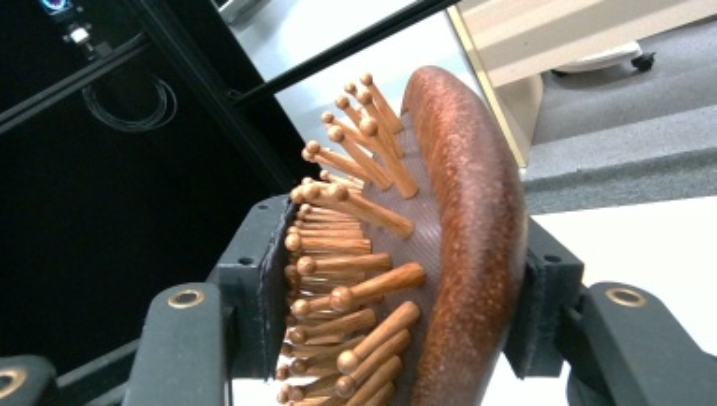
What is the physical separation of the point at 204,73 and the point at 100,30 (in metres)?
0.31

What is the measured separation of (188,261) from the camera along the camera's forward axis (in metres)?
1.34

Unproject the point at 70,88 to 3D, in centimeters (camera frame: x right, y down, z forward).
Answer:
(-80.0, -31.7, 109.4)

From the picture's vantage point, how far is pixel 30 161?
1.05 metres

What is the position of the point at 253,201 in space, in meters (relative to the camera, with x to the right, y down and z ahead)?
(-0.399, -0.007, 1.535)

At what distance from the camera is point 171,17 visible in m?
1.22

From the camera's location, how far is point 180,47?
4.072ft

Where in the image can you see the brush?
[437,259]

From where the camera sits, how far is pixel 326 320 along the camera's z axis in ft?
0.28

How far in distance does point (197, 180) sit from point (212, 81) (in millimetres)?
337

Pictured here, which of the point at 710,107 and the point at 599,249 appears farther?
the point at 710,107

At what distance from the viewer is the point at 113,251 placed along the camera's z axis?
46.30 inches

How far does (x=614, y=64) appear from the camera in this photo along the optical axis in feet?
5.22

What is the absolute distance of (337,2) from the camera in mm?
1255

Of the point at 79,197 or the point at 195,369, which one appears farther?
the point at 79,197

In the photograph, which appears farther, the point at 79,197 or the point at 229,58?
the point at 229,58

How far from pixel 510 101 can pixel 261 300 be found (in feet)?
4.83

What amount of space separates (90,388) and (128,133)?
1378 millimetres
